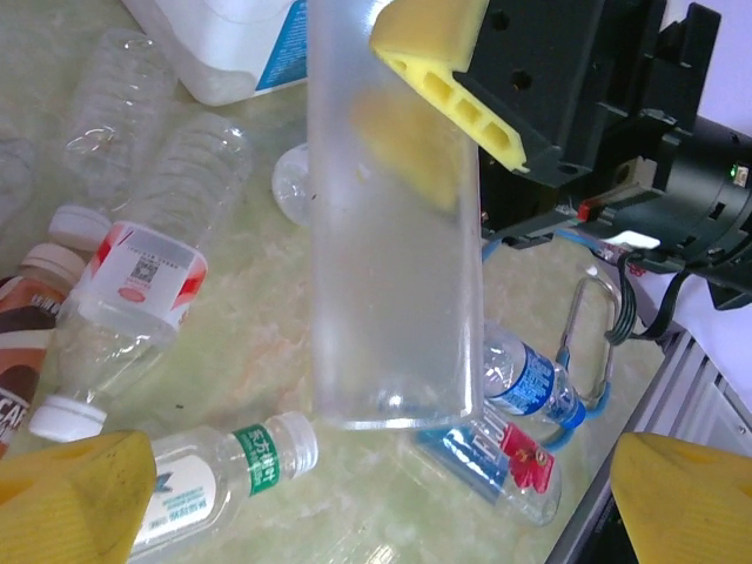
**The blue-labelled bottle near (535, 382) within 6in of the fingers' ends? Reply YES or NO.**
NO

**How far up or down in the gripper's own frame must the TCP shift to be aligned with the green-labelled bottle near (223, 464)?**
down 5.5in

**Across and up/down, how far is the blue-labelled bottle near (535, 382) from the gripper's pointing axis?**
right 4.9in and down 7.1in

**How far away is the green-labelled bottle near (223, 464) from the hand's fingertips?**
7.6in

